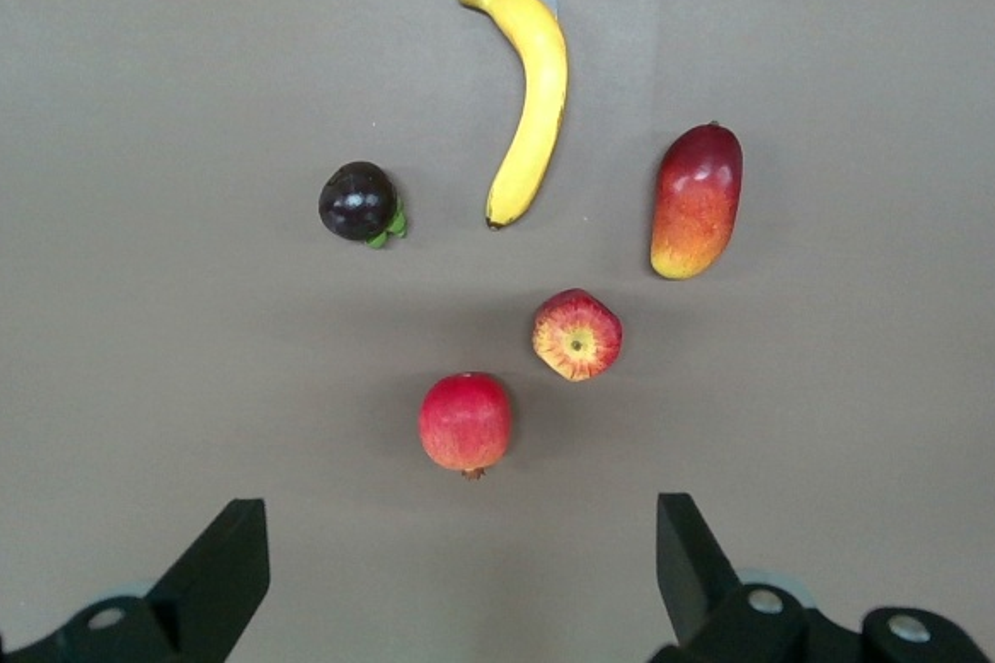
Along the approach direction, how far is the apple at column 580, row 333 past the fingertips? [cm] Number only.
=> 33.9
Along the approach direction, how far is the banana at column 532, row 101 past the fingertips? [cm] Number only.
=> 35.3
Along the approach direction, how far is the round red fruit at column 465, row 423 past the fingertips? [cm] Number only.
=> 34.3
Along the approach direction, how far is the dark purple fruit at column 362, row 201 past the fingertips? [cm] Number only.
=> 34.6
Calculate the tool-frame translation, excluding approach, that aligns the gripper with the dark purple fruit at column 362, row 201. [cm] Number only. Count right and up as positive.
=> (-10.1, 7.7)
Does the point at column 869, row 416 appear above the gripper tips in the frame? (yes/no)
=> Yes.
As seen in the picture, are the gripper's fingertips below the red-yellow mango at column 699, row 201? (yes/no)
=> Yes.
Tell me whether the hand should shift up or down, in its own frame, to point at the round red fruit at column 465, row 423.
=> down
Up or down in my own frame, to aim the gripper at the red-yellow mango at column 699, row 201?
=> up
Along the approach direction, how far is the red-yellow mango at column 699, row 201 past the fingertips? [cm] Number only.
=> 32.9
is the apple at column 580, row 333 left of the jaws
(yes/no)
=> No.
